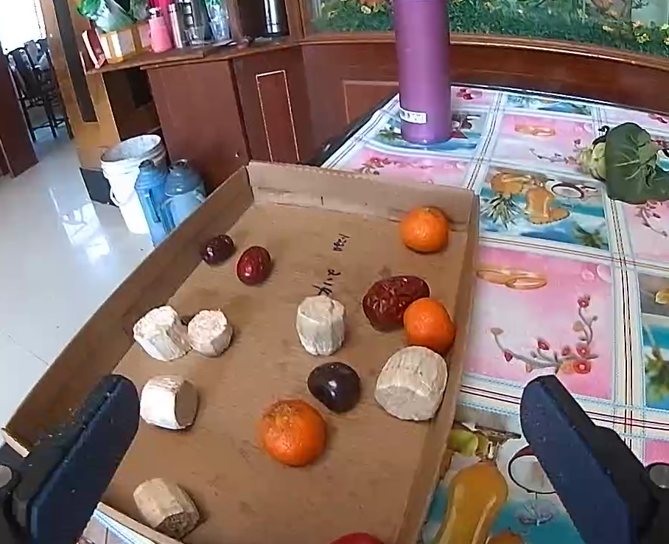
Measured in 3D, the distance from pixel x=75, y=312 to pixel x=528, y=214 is 165.2 cm.
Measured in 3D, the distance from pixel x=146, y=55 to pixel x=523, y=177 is 168.2 cm.
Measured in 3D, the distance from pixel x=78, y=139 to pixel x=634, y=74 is 244.4 cm.
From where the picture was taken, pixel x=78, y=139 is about 203.4 cm away.
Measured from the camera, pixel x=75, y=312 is 152.9 cm away.
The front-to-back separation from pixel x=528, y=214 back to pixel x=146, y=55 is 120.3 cm.
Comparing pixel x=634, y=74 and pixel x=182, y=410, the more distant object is pixel x=634, y=74.
